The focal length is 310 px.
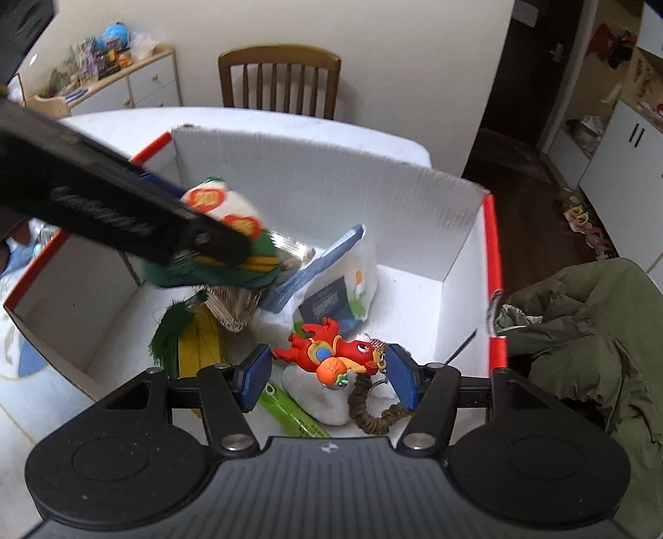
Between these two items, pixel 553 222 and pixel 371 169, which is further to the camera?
pixel 553 222

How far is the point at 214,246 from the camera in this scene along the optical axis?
136 millimetres

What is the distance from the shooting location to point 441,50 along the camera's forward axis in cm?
81.3

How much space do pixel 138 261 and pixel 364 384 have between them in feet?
0.712

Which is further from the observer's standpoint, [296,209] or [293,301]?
[296,209]

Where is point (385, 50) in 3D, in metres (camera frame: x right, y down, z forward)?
(0.199, -0.793, 0.867)

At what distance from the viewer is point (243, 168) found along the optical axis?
0.248 m

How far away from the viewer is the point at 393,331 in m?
0.245

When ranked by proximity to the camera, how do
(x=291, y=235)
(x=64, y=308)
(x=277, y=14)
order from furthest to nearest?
(x=277, y=14) → (x=291, y=235) → (x=64, y=308)

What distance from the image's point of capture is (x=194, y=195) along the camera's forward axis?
15.9 centimetres

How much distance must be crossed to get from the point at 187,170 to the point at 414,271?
23.4 cm

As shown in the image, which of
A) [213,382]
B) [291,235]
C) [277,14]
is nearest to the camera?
[213,382]

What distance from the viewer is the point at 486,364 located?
12.9 cm

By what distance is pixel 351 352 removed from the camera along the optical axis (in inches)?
5.56

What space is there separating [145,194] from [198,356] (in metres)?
0.135

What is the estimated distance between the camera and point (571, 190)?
5.554 feet

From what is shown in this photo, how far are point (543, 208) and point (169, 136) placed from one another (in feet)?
7.194

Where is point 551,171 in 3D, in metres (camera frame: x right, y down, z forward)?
(1.886, -0.891, 2.015)

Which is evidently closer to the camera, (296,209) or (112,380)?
(112,380)

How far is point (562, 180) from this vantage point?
188.0cm

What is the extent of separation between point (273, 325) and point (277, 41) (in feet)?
3.808

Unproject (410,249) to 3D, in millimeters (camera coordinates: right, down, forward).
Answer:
(71, -23, 262)

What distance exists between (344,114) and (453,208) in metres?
1.063
